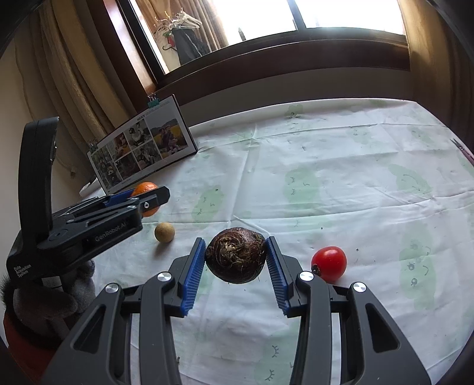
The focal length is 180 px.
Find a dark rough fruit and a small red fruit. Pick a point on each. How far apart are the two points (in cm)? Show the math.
Dark rough fruit: pixel (236, 254), depth ~ 10.3 cm
Small red fruit: pixel (329, 261), depth ~ 11.3 cm
Offset across the image ~ 6.9 cm
Depth offset = 11.3 - 10.3 = 1.0 cm
Total distance = sqrt(offset across the image**2 + depth offset**2) = sqrt(6.9**2 + 1.0**2) = 7.0 cm
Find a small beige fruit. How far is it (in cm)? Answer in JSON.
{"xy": [163, 230], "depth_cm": 20.8}
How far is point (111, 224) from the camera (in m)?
0.097
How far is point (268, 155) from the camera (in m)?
0.277
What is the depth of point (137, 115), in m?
0.339
